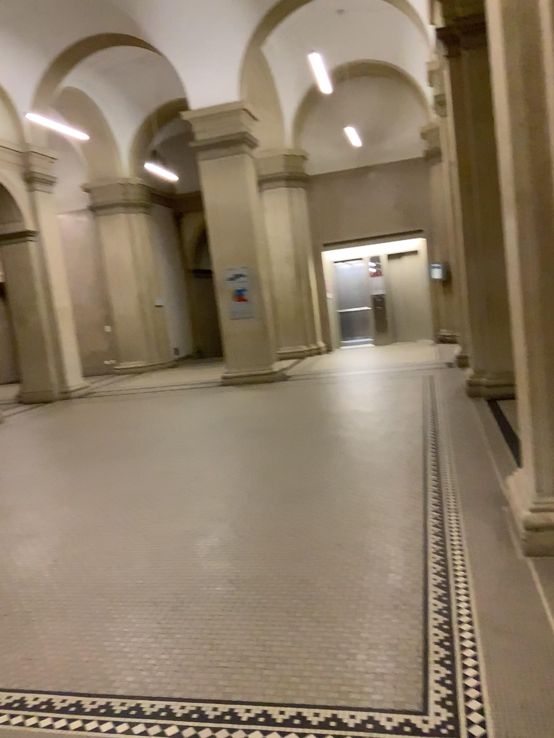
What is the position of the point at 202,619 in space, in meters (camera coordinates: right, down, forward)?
(-0.34, 1.20, 2.83)

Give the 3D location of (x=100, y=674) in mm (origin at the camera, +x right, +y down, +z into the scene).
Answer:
(-709, 1274, 2488)

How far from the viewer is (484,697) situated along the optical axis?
2.11 metres

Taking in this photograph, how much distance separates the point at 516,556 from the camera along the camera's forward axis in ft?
10.2

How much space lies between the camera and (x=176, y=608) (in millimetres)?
2967

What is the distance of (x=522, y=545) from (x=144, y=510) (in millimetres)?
2555

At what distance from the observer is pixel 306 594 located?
2969 millimetres

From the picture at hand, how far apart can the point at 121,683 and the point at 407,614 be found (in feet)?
4.01

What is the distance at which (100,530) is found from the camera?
4117 millimetres

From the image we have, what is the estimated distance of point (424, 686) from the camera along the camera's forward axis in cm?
220

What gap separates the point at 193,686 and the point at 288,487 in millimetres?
2362

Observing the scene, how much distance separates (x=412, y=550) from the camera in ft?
10.8

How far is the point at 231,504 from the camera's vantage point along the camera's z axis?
4395 mm

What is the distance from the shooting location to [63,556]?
3740 millimetres

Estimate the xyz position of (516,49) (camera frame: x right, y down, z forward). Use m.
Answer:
(1.18, -1.53, 3.00)
